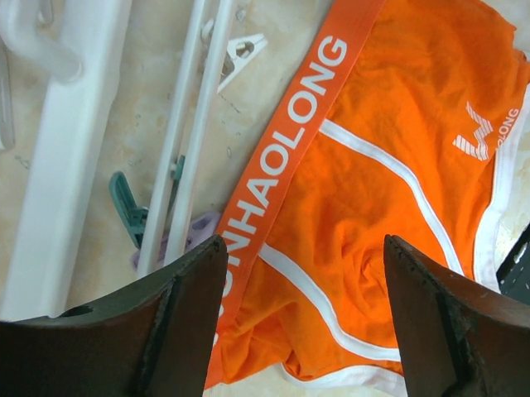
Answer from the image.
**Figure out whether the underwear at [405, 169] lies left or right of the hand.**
Right.

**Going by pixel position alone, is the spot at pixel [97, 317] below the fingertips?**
Yes.

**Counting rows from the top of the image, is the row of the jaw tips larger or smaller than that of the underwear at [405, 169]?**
Larger.

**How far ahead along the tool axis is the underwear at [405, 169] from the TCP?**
8.6 cm.

